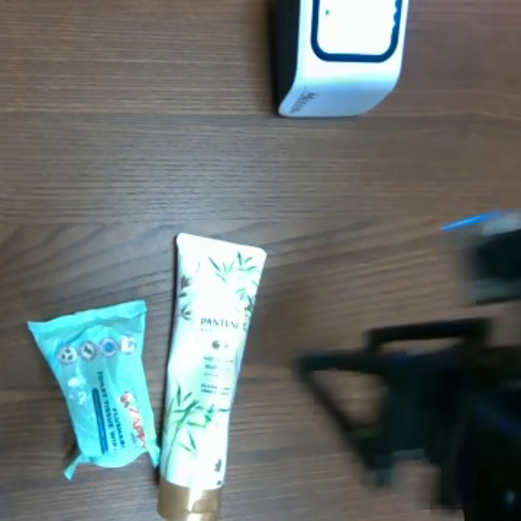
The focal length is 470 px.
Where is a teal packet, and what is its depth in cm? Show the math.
Position in the image: (90, 340)
Opposite edges: (86, 312), (117, 466)
Size in pixels = √((117 − 86)² + (466 − 312)²) = 157 px
Actual size ≈ 11.7 cm
Distance = focal length × actual size / size in pixels = 470 × 11.7 / 157 = 35.0 cm
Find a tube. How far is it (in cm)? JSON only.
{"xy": [219, 274], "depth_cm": 37.1}
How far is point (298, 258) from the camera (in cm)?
40.9
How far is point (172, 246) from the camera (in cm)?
38.6
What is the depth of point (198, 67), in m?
0.397
